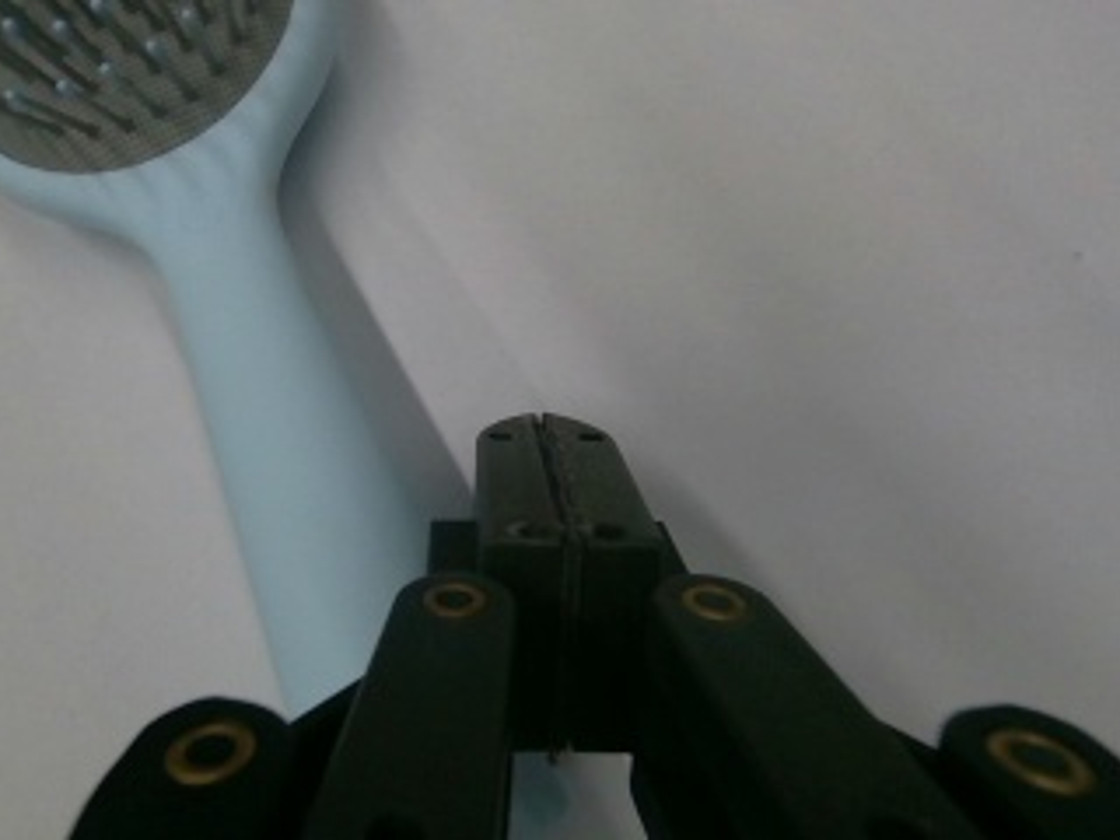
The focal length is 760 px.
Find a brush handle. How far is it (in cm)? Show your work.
Position in the image: (330, 526)
Endpoints: (217, 461), (361, 415)
Span in pixels = sqrt((361 - 217)^2 + (461 - 415)^2) = 151 px
Physical span ≈ 1.9 cm
Distance = focal length * physical span / span in pixels = 760 * 1.9 / 151 = 9.6 cm
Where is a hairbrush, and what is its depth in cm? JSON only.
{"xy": [131, 103], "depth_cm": 12.6}
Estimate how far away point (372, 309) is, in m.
0.132
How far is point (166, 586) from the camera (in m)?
0.124
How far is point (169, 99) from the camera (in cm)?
12.6
